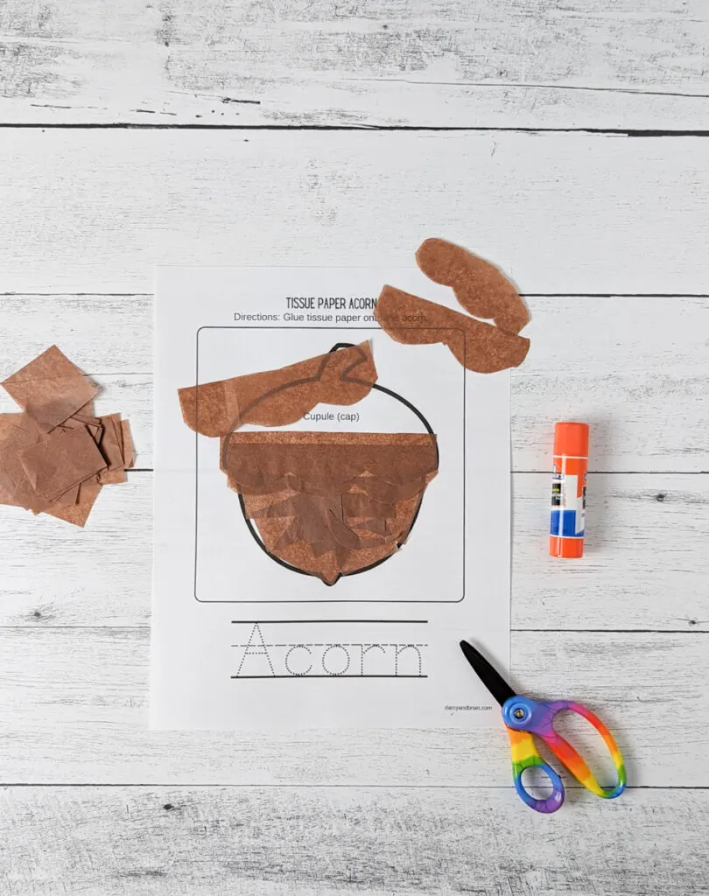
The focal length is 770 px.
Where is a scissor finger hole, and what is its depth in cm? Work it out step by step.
Position in the image: (587, 745)
Endpoints: (561, 710), (614, 782)
Size in the image = sqrt((614 - 561)^2 + (782 - 710)^2) = 89 px
Physical size ≈ 5.5 cm
Distance = focal length * physical size / size in the image = 770 * 5.5 / 89 = 47.6 cm
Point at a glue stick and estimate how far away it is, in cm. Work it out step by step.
Position in the image: (568, 489)
Endpoints: (566, 556), (572, 423)
Size in the image = sqrt((572 - 566)^2 + (556 - 423)^2) = 133 px
Physical size ≈ 7.8 cm
Distance = focal length * physical size / size in the image = 770 * 7.8 / 133 = 45.2 cm
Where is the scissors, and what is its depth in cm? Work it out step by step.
Position in the image: (544, 726)
Endpoints: (460, 642), (606, 798)
Size in the image = sqrt((606 - 460)^2 + (798 - 642)^2) = 214 px
Physical size ≈ 12.6 cm
Distance = focal length * physical size / size in the image = 770 * 12.6 / 214 = 45.3 cm
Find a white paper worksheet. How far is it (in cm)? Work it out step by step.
Position in the image: (280, 604)
Endpoints: (294, 270), (347, 725)
Size in the image = sqrt((347 - 294)^2 + (725 - 270)^2) = 458 px
Physical size ≈ 27.8 cm
Distance = focal length * physical size / size in the image = 770 * 27.8 / 458 = 46.7 cm
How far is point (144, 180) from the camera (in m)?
0.468
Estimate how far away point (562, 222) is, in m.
0.472
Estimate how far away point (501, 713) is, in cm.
46.1
